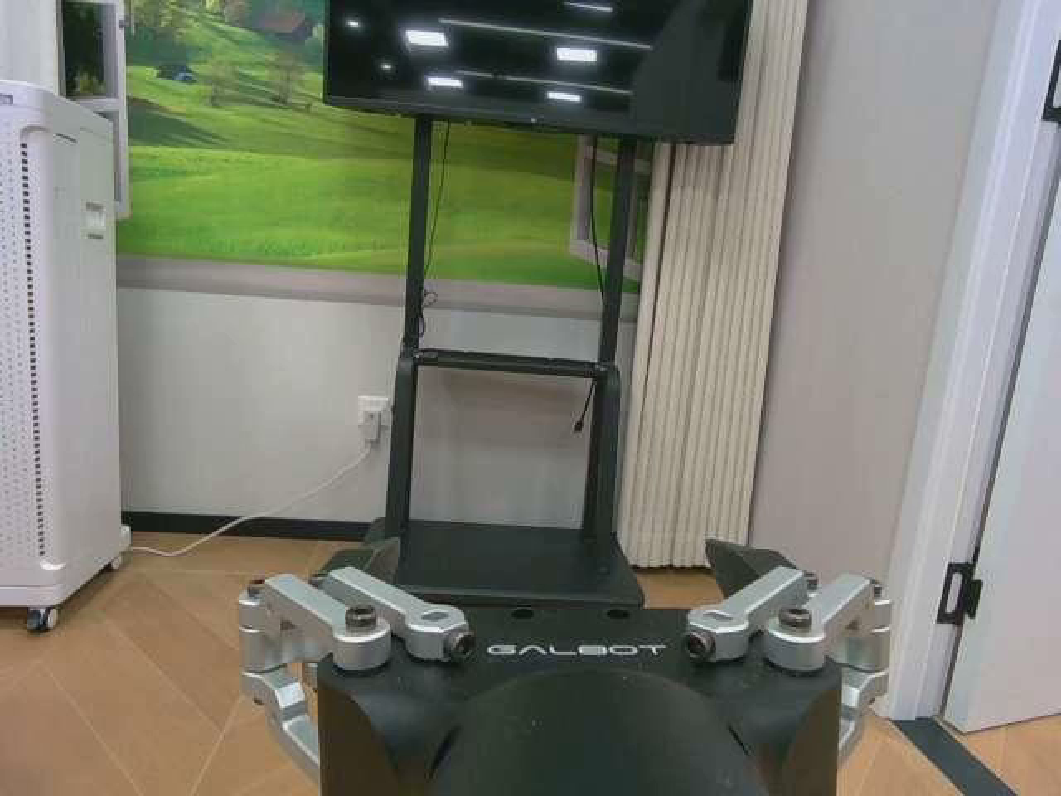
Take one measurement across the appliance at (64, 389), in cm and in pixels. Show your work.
Physical size ≈ 100.7 cm
Edges: (64, 100), (64, 602)
Apparent size = 602 - 100 = 502 px
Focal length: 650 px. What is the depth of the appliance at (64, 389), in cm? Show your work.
Distance from the camera = focal length · physical size / apparent size = 650 · 100.7 / 502 = 130.4 cm
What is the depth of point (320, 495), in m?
1.88
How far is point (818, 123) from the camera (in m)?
1.62
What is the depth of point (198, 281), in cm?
173.2
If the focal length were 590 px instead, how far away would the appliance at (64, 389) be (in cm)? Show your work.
Distance from the camera = focal length · physical size / apparent size = 590 · 100.7 / 502 = 118.4 cm
